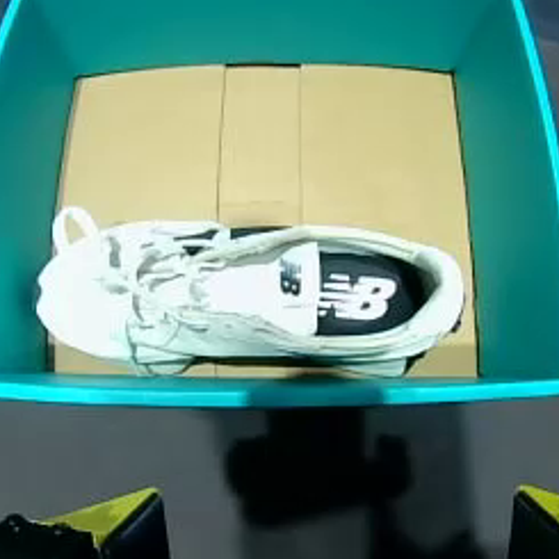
[request] Mirror the photo across its vertical centre line. From the tongue, which way is the shoe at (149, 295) now, left or right? Return JSON.
[reply] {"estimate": "right"}
[request] In image coordinates where x increases rightward, what sign, negative or positive, does the horizontal displacement from the shoe to the tongue have? Return JSON.
[reply] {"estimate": "positive"}
[request] Which has less clearance from the photo's top edge, the shoe or the teal shoebox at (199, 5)? Return JSON.
[reply] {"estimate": "the teal shoebox"}
